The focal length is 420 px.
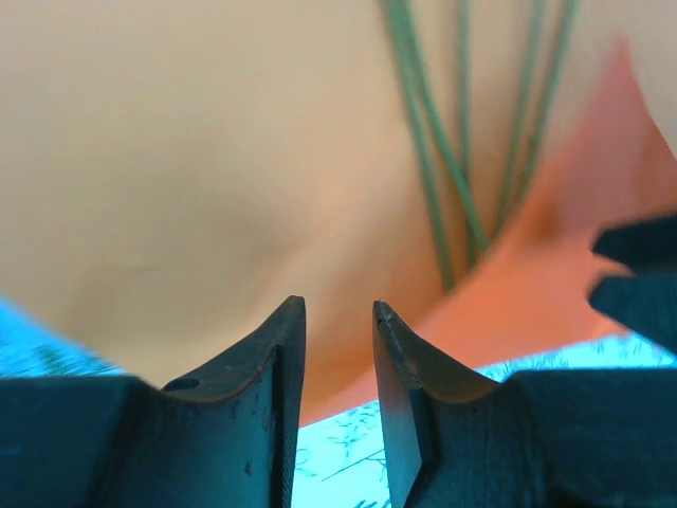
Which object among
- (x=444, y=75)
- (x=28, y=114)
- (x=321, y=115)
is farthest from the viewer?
(x=444, y=75)

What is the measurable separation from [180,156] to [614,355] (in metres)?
0.289

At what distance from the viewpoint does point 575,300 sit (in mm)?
255

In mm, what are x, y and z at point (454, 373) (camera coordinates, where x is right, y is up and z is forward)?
(24, -24, 83)

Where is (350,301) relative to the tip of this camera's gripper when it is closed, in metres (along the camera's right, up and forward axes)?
(0.007, -0.004, 0.053)

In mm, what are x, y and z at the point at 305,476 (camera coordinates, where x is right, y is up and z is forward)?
(-14, -109, 201)

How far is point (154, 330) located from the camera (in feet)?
0.569

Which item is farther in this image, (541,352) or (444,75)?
(541,352)

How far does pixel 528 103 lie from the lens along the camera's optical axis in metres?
0.232

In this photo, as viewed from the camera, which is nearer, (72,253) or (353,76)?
(72,253)

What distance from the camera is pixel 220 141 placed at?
177mm

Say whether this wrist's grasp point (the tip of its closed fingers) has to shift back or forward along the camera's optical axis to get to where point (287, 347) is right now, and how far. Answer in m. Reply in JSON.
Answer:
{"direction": "back", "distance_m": 0.042}

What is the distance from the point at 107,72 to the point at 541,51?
0.223 meters

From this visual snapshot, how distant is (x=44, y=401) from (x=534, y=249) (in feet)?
0.823

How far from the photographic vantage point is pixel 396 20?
20.1cm

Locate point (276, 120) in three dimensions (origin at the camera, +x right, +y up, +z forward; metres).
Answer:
(-0.026, 0.060, 0.184)

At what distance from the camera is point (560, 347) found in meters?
0.253

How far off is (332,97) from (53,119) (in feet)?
0.374

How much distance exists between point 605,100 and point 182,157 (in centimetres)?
25.2

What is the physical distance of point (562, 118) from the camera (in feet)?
0.795

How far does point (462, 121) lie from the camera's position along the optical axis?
21.8 cm

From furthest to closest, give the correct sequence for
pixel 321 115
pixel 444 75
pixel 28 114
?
pixel 444 75
pixel 321 115
pixel 28 114

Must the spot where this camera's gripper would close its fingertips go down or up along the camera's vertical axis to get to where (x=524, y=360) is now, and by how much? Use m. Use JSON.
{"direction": "down", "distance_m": 0.044}

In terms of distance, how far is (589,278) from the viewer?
0.848 feet

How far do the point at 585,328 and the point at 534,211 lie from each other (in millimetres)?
86

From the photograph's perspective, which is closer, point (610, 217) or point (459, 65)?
point (459, 65)

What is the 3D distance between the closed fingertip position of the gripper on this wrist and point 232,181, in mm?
75
